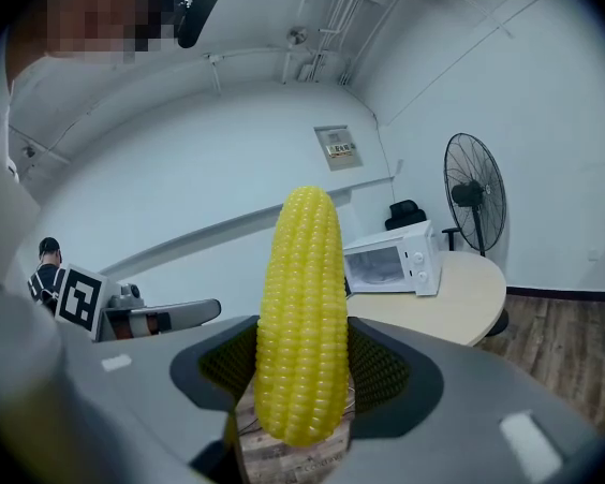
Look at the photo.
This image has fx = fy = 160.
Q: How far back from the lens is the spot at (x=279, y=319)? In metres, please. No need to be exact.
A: 0.08m
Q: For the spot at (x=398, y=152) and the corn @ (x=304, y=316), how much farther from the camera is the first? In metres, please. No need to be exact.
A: 1.54m
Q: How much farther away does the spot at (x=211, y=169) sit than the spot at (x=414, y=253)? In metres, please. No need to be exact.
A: 0.78m
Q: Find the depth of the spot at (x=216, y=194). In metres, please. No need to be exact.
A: 1.30m
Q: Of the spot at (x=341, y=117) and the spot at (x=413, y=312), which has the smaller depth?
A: The spot at (x=413, y=312)
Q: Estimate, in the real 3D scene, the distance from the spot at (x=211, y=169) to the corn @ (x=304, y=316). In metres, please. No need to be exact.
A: 1.63m
